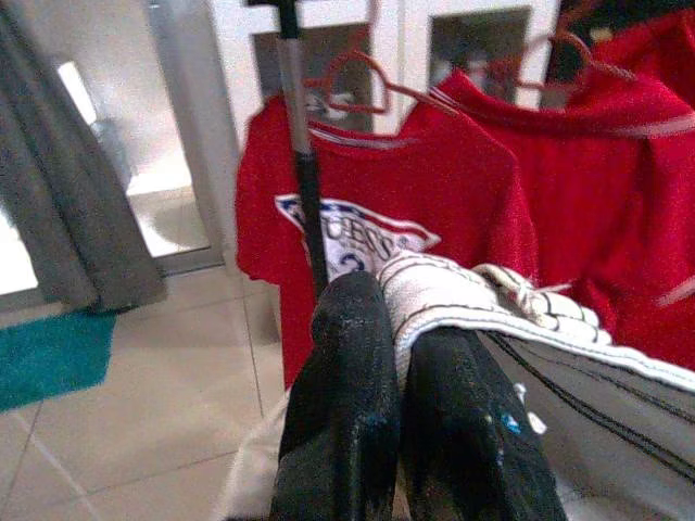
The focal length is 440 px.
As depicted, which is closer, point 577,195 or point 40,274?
point 577,195

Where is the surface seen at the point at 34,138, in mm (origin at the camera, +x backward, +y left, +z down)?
(-1045, 753, -291)

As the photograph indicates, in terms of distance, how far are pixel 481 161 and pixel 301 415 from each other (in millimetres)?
431

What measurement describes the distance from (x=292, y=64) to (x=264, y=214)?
0.229 meters

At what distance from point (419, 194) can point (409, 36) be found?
594mm

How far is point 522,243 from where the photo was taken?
1.544 feet

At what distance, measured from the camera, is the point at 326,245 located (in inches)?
23.63

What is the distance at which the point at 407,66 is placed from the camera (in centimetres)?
97.6

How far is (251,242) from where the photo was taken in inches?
26.22

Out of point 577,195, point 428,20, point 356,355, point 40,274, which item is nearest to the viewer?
point 356,355

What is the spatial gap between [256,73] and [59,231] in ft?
2.330

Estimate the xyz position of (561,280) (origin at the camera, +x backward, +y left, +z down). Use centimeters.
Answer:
(-60.3, -28.8, 2.8)

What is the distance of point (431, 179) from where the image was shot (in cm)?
48.8

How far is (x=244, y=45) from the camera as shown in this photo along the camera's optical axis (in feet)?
2.823

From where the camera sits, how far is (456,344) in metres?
0.069

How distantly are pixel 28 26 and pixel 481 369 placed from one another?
1252mm

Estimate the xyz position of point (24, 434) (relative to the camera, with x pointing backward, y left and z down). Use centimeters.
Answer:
(-110.5, 81.9, 43.7)

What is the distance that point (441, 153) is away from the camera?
0.468 m

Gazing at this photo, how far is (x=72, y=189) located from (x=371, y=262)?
0.922 meters

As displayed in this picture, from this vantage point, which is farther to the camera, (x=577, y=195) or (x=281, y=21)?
(x=577, y=195)

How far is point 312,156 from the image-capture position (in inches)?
19.96

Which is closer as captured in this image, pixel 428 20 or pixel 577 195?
pixel 577 195

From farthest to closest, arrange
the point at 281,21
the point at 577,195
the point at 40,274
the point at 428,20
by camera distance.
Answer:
the point at 40,274 → the point at 428,20 → the point at 577,195 → the point at 281,21
